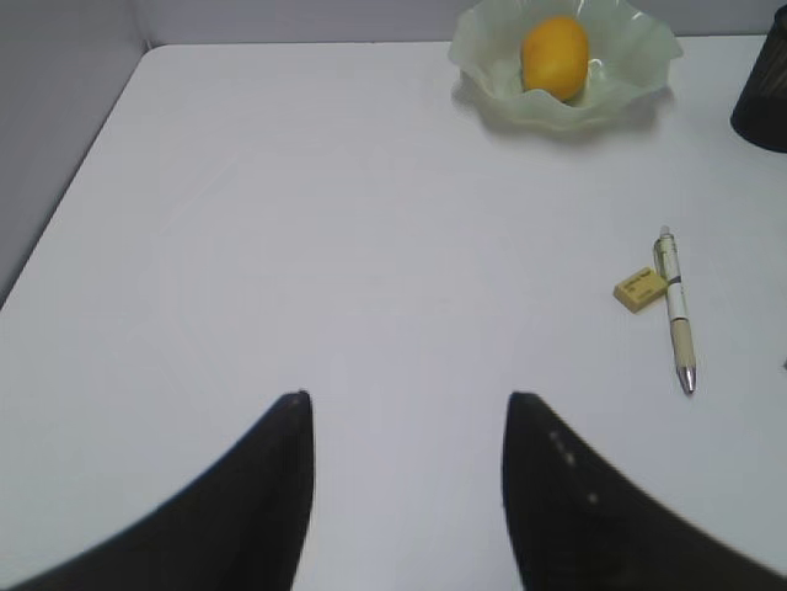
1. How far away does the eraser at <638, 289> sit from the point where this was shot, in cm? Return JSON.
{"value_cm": 42.8}
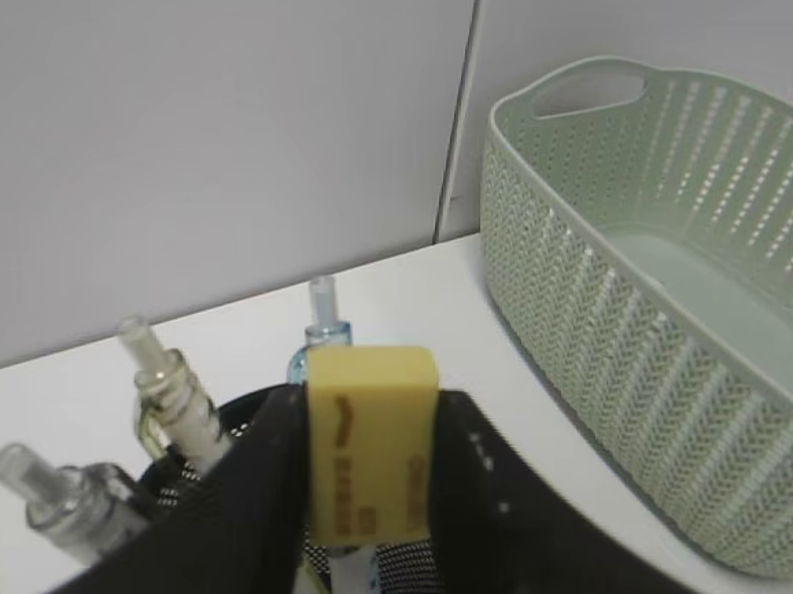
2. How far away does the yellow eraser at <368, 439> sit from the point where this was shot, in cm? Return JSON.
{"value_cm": 10.7}
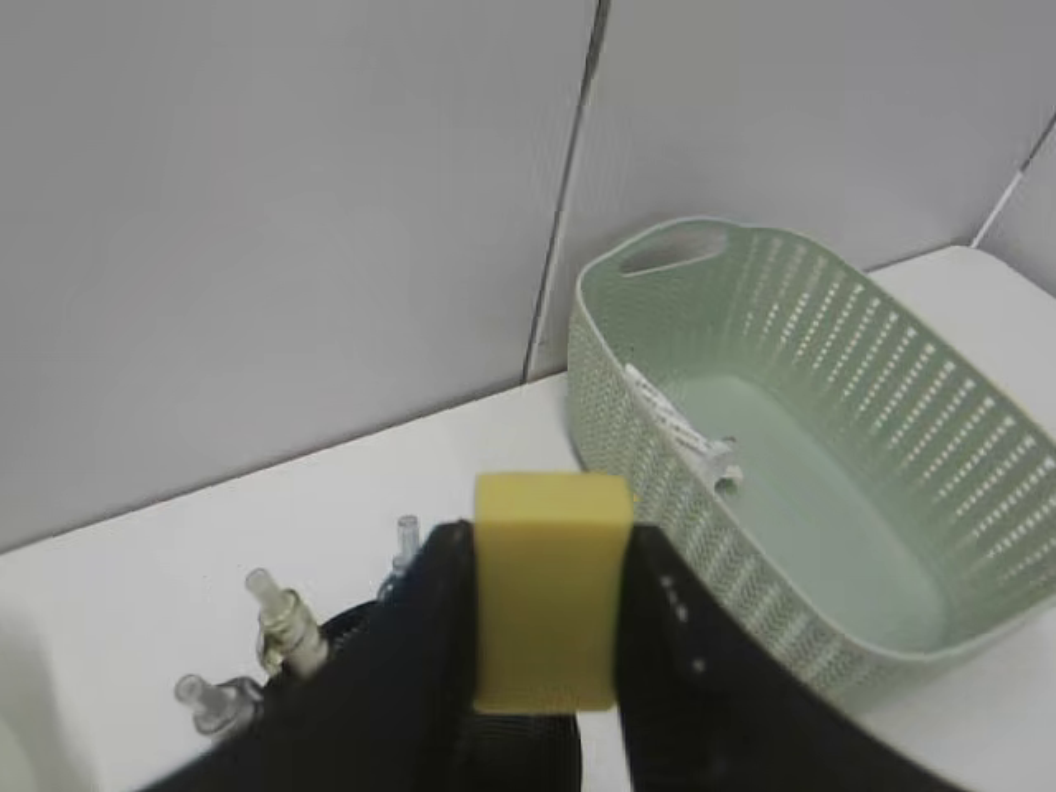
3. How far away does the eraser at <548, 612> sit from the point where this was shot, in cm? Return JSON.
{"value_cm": 10.9}
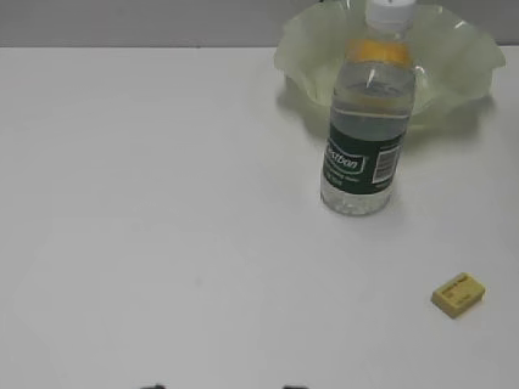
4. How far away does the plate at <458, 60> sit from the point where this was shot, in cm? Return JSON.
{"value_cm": 60.7}
